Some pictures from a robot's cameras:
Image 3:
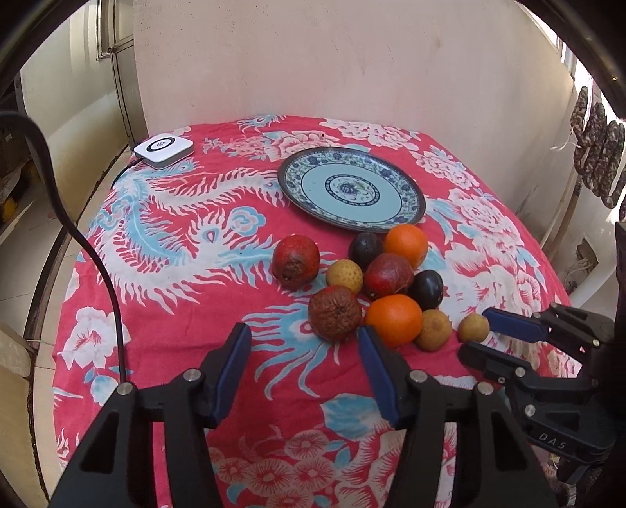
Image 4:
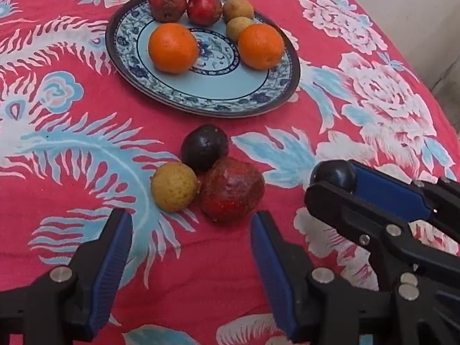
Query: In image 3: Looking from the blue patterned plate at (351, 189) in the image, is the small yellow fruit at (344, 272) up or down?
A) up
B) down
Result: B
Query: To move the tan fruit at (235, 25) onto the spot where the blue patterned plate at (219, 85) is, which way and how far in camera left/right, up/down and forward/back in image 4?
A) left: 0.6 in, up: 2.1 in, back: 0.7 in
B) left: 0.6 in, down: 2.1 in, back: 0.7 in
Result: B
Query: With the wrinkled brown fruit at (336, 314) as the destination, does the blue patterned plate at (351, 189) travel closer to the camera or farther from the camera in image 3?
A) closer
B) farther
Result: A
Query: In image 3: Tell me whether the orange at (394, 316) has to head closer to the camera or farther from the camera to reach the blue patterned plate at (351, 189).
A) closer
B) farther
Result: B
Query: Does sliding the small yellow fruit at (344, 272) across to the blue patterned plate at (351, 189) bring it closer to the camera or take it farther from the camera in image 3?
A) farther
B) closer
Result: A
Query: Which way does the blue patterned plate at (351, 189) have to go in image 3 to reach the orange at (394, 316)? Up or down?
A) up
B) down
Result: B
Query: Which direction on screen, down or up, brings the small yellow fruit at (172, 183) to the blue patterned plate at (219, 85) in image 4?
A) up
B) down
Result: A
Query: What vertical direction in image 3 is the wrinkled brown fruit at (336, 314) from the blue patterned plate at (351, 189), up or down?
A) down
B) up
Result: A
